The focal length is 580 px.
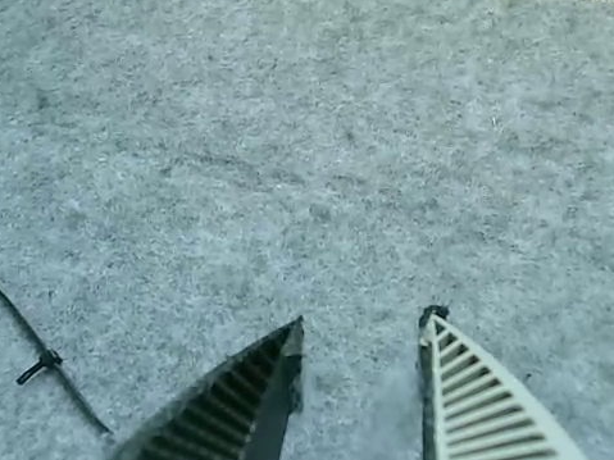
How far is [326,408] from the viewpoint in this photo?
166mm

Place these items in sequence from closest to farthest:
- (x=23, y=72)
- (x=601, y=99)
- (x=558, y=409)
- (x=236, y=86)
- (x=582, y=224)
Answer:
(x=558, y=409)
(x=582, y=224)
(x=601, y=99)
(x=236, y=86)
(x=23, y=72)

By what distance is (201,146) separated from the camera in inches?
8.59

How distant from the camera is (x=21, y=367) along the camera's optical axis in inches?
7.34

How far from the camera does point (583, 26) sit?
21.9 cm

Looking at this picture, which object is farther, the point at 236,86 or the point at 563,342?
the point at 236,86

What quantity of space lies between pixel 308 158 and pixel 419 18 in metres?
0.077

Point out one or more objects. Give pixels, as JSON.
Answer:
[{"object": "black cable tie", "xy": [41, 363]}]

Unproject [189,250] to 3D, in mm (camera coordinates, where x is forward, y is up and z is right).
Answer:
(198, -7, -40)

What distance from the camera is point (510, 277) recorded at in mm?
176

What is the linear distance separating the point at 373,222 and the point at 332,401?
6.0cm

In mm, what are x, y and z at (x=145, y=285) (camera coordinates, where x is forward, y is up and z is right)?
(194, -18, -54)

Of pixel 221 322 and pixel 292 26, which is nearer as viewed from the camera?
pixel 221 322

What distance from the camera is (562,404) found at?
0.157 metres

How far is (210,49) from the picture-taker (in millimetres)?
241

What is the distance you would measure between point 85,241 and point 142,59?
8.4 centimetres

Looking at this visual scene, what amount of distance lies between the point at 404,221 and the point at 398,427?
6.6 cm

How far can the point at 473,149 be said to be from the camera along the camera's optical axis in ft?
0.656
